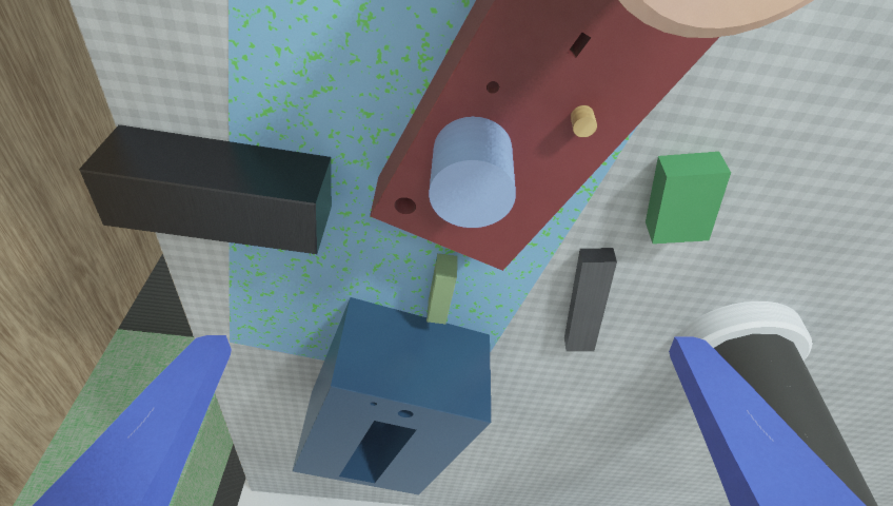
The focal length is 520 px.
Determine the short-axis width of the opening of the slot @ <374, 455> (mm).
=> 32
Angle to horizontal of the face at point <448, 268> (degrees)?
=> 90
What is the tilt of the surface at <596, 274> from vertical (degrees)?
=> 90
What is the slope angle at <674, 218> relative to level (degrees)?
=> 0
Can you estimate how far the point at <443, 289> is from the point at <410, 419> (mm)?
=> 98
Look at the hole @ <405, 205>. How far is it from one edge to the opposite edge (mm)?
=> 12
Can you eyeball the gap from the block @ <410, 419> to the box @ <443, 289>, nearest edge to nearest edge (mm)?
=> 22
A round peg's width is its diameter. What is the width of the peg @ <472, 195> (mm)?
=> 38
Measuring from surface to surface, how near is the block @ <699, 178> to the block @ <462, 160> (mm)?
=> 46
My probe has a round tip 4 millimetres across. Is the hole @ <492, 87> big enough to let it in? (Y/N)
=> Y.
